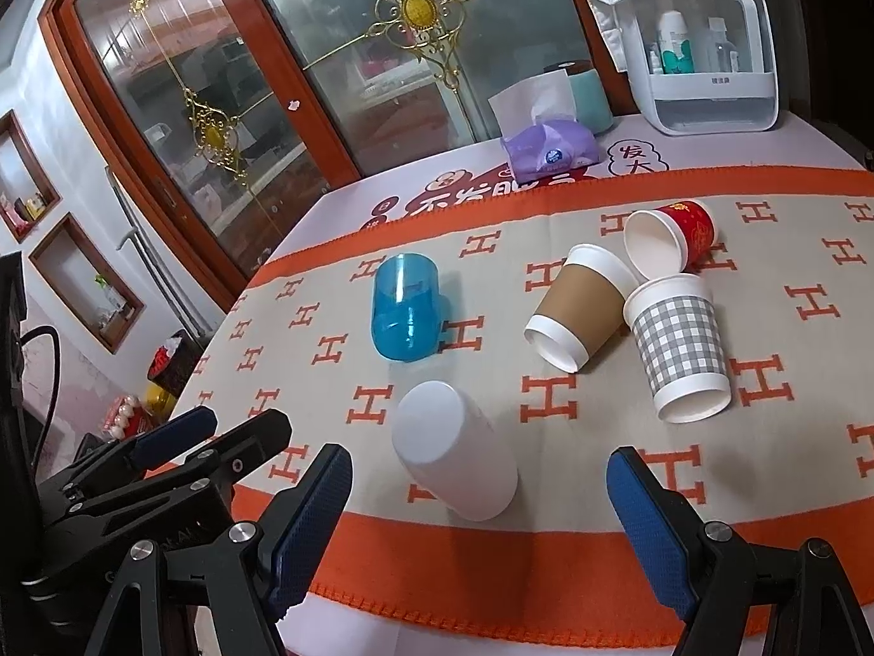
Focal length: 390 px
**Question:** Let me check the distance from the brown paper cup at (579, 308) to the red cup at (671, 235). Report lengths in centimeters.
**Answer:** 10.9

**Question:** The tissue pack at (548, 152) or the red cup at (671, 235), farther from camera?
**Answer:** tissue pack

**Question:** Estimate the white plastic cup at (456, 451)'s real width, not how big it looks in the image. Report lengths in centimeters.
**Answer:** 5.5

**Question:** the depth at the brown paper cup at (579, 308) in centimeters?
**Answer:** 27.9

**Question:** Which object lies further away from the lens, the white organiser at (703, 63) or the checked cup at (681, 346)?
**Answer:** white organiser

